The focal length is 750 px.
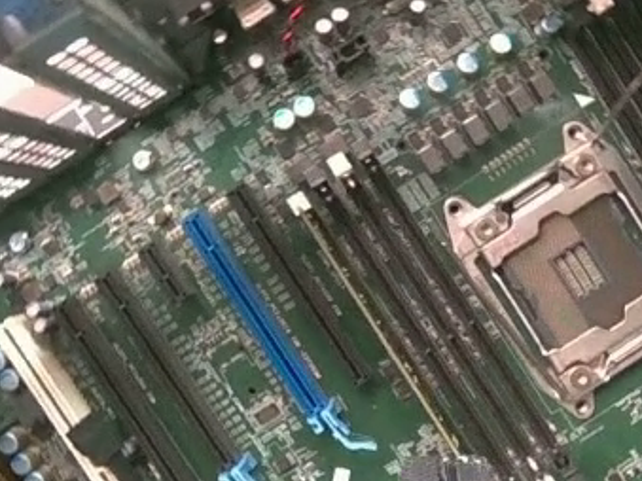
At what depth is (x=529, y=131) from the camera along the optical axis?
29.1 centimetres

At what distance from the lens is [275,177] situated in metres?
0.300

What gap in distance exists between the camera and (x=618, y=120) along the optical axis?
28.6cm

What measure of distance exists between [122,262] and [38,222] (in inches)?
1.44

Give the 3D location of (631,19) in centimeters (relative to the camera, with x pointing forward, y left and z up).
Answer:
(28.6, -12.3, 8.8)

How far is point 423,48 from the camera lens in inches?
11.58

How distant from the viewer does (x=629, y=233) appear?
28.7 cm

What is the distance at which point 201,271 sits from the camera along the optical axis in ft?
0.995

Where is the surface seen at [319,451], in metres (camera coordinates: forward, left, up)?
(0.301, 0.000, -0.085)

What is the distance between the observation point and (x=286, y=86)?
29.9cm

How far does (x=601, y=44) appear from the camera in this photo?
11.29 inches

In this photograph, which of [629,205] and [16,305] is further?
[16,305]

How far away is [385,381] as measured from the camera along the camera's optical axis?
29.8 centimetres

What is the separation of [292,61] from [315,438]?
14.8 centimetres

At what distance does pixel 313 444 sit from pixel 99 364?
89 millimetres

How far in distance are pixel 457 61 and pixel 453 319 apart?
0.101m

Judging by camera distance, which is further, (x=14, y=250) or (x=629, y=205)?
(x=14, y=250)

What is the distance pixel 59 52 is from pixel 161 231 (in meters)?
0.108

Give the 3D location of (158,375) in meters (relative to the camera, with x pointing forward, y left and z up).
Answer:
(0.299, 0.063, -0.053)

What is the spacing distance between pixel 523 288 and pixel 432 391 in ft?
0.177
